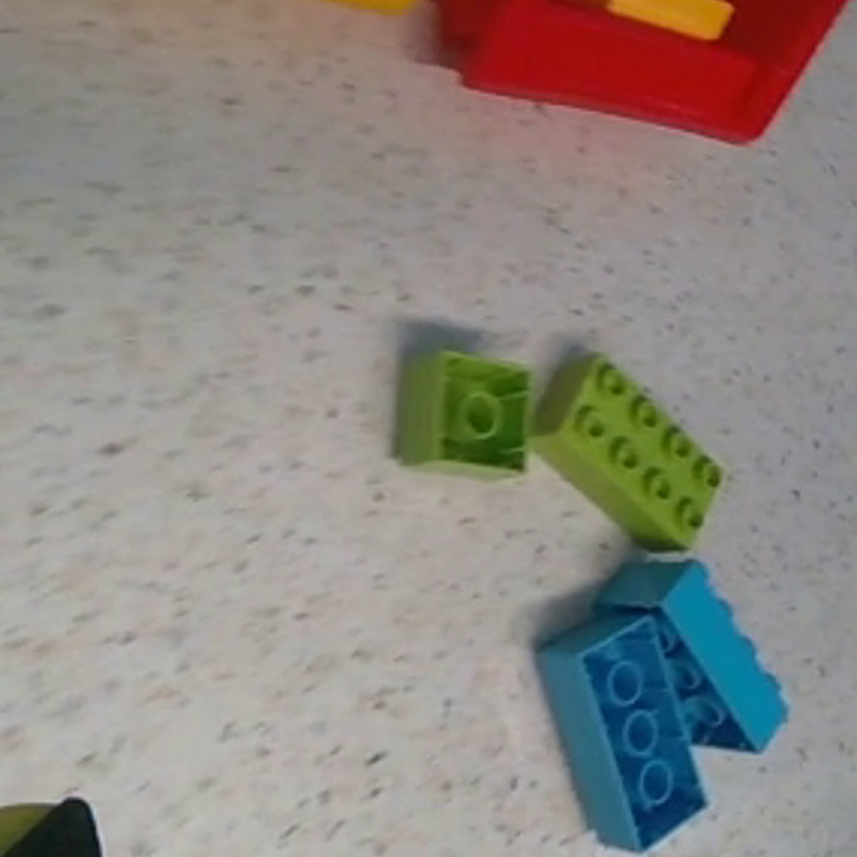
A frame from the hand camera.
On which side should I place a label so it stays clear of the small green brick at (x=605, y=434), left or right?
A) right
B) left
B

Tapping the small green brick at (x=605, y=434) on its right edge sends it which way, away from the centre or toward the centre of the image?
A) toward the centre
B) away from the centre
A

